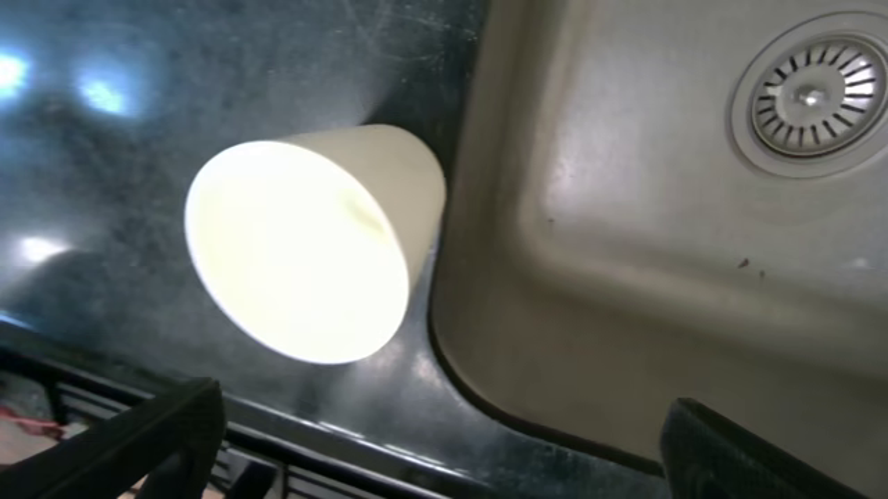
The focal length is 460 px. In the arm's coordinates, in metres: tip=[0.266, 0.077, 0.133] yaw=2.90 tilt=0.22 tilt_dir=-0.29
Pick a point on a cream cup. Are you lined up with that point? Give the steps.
Cream cup: pixel (312, 243)
Going straight down, the gripper lands at: (530, 130)
Error right in the image ~ -0.051 m
Error up in the image ~ 0.014 m (measured parallel to the ground, though from here the point appears below the landing spot)
Image right, in the arm's axes = (cos(yaw), sin(yaw)) = (cos(2.90), sin(2.90)) = (-0.971, 0.239)
Image up, in the arm's axes = (-sin(yaw), cos(yaw)) = (-0.239, -0.971)
Move = error right * image right + error up * image up = -0.051 * (-0.971, 0.239) + 0.014 * (-0.239, -0.971) = (0.046, -0.026) m
Target = tip + move = (0.266, 0.077) + (0.046, -0.026) = (0.312, 0.051) m
Length of the move = sqrt(0.046**2 + (-0.026)**2) = 0.053 m
Lined up (within 0.02 m)? 0.053 >= 0.02, so no
